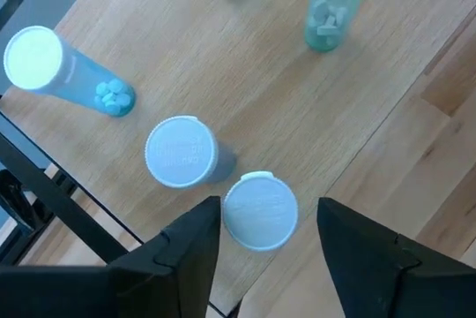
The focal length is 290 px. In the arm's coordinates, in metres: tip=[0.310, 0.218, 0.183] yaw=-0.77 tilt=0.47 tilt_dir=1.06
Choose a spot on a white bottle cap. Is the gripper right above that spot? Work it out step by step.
White bottle cap: at (36, 67)
Going straight down, the gripper lands at: (275, 211)
Error right in the image ≈ -0.086 m
Error up in the image ≈ 0.053 m
Image right, in the arm's axes = (cos(yaw), sin(yaw)) = (cos(-0.77), sin(-0.77)) = (0.718, -0.696)
Image up, in the arm's axes = (-sin(yaw), cos(yaw)) = (0.696, 0.718)
Move = error right × image right + error up × image up = -0.086 × (0.718, -0.696) + 0.053 × (0.696, 0.718) = (-0.025, 0.098) m
Target = tip + move = (0.310, 0.218) + (-0.025, 0.098) = (0.285, 0.316) m
Length of the move = √((-0.025)² + 0.098²) = 0.101 m
Lined up (within 0.02 m)? 0.101 ≥ 0.02, so no
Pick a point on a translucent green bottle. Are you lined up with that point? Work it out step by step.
Translucent green bottle: at (331, 13)
Going straight down, the gripper lands at: (275, 211)
Error right in the image ≈ 0.030 m
Error up in the image ≈ 0.101 m
Image right, in the arm's axes = (cos(yaw), sin(yaw)) = (cos(-0.77), sin(-0.77)) = (0.718, -0.696)
Image up, in the arm's axes = (-sin(yaw), cos(yaw)) = (0.696, 0.718)
Move = error right × image right + error up × image up = 0.030 × (0.718, -0.696) + 0.101 × (0.696, 0.718) = (0.092, 0.052) m
Target = tip + move = (0.310, 0.218) + (0.092, 0.052) = (0.402, 0.270) m
Length of the move = √(0.092² + 0.052²) = 0.106 m
Lined up (within 0.02 m)? 0.106 ≥ 0.02, so no
